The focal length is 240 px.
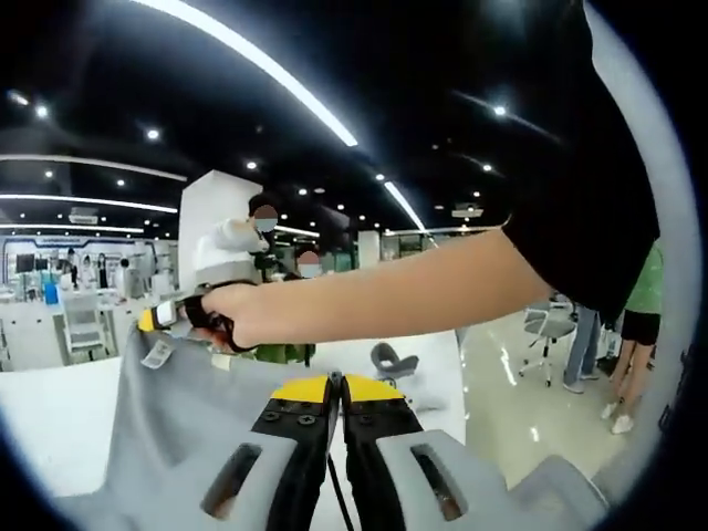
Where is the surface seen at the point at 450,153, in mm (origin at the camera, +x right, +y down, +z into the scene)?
(1772, -1944, 3312)

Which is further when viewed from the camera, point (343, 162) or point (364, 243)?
point (364, 243)

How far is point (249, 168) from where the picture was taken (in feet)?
11.344

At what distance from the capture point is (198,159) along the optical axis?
2836 millimetres

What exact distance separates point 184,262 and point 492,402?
438.6 cm

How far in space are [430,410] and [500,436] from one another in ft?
4.534

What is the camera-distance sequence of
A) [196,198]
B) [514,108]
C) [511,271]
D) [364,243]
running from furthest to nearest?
[364,243] > [196,198] > [514,108] > [511,271]

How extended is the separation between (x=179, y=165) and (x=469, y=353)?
5.144 meters

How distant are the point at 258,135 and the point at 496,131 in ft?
11.372

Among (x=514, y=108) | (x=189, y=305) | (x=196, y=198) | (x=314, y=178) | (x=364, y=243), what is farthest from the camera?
(x=364, y=243)

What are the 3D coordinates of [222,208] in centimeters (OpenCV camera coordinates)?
(-179.9, -89.0, 304.7)

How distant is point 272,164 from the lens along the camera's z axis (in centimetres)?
347.6

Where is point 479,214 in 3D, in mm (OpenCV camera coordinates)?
(3589, -1469, 5420)

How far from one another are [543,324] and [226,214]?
13.646 feet

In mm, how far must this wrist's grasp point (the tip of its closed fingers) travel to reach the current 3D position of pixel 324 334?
53

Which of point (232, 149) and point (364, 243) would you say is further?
point (364, 243)

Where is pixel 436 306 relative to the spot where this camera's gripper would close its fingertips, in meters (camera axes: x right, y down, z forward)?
(0.065, -0.024, 0.028)

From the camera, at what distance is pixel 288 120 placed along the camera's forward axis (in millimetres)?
2478

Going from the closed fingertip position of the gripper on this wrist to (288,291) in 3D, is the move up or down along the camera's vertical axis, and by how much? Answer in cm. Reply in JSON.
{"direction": "up", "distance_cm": 3.3}

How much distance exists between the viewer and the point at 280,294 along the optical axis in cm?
18.0

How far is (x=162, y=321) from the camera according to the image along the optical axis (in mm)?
191

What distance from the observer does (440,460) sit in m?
0.045

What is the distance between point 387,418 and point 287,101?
2939 mm

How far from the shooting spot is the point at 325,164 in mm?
3683

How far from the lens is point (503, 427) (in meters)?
1.153

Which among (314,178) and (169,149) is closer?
(169,149)

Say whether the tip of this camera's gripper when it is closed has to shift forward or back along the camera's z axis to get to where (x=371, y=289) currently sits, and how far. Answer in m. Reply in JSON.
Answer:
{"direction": "forward", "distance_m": 0.040}
